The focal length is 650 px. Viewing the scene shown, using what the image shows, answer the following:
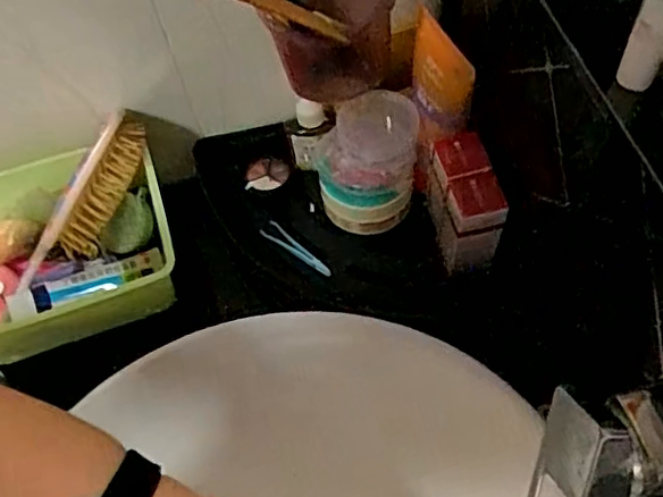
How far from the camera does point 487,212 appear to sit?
46.1 centimetres

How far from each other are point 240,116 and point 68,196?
6.40 inches

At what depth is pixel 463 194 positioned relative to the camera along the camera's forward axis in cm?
47.3

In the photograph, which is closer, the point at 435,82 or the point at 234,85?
the point at 435,82

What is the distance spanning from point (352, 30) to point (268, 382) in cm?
25.2

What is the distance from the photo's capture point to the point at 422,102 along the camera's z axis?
49.9cm

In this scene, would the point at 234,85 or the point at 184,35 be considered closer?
the point at 184,35

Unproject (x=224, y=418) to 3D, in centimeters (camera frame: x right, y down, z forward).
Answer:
(-7.6, 12.1, 46.8)

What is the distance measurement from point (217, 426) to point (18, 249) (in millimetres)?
236

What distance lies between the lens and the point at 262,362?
0.466m

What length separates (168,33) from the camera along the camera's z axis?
1.582ft

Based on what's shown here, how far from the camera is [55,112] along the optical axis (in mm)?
523

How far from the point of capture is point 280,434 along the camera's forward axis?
18.54 inches

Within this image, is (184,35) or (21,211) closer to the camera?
(184,35)

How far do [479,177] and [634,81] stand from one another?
18.3 cm

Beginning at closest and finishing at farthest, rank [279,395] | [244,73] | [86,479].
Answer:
1. [86,479]
2. [279,395]
3. [244,73]

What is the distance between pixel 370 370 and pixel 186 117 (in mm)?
266

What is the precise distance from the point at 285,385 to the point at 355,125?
22.0 cm

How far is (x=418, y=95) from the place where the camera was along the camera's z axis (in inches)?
19.71

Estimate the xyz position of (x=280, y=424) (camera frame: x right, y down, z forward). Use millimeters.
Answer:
(-36, 127, 470)

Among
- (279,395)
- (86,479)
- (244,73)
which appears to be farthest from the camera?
(244,73)

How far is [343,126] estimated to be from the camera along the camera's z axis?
54.5 centimetres

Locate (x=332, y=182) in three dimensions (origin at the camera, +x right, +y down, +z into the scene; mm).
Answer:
(1, -54, 526)
